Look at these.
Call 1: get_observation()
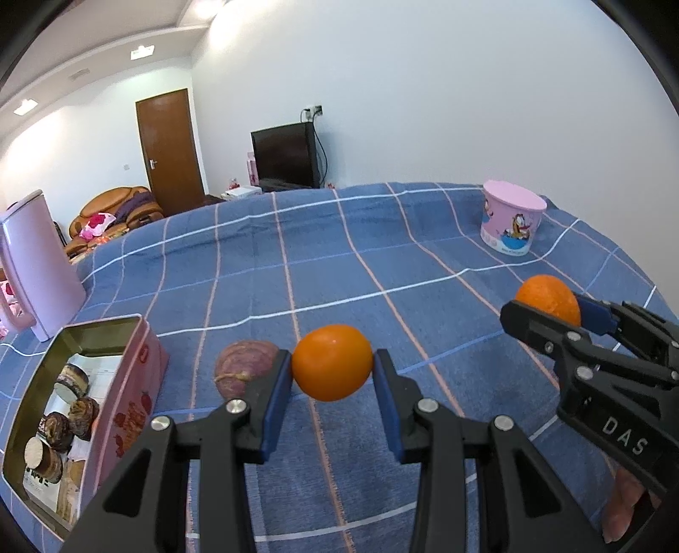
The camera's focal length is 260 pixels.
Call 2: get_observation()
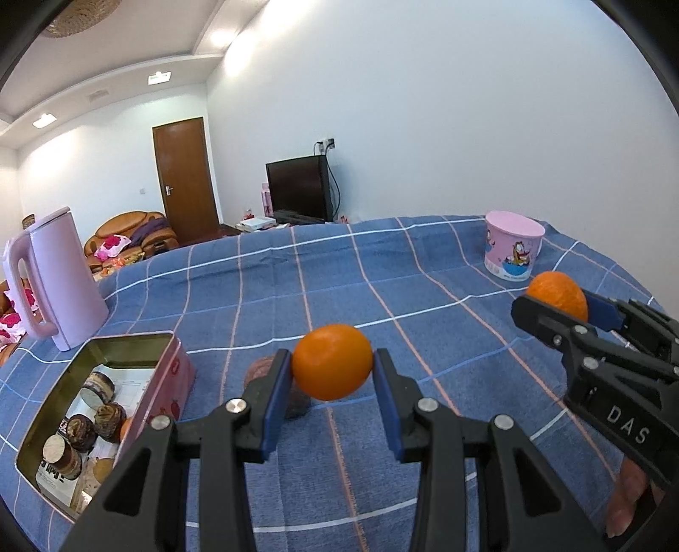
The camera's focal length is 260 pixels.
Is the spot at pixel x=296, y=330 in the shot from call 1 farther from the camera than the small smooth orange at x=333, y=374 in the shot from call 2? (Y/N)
Y
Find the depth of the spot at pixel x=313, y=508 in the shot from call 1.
4.0 inches
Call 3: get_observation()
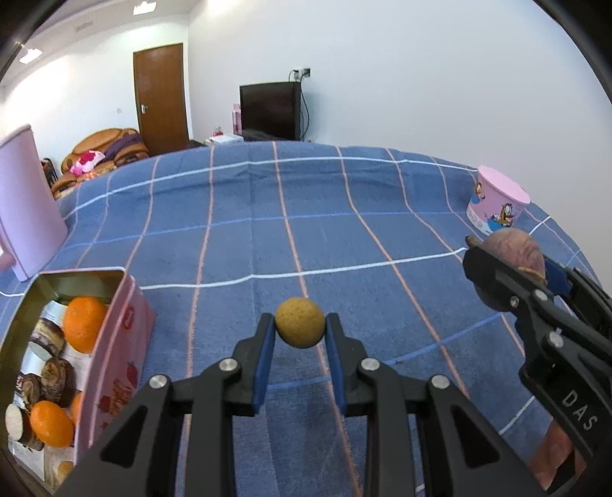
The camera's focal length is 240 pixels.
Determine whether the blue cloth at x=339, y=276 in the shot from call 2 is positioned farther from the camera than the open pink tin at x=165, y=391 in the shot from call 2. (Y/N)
Y
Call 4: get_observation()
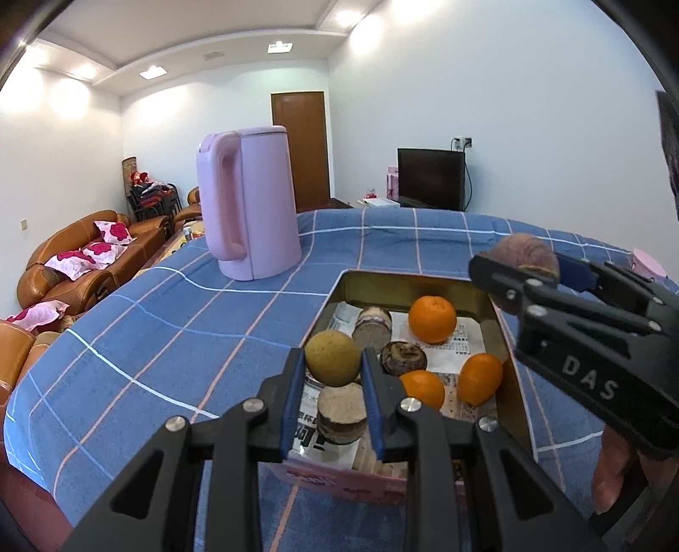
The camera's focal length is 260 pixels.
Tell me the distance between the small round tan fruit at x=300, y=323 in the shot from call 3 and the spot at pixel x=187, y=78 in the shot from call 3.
176.7 inches
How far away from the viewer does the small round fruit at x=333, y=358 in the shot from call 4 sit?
4.3 inches
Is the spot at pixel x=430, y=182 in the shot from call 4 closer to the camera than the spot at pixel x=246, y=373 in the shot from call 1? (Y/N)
N
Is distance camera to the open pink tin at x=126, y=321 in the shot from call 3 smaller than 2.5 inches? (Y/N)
N
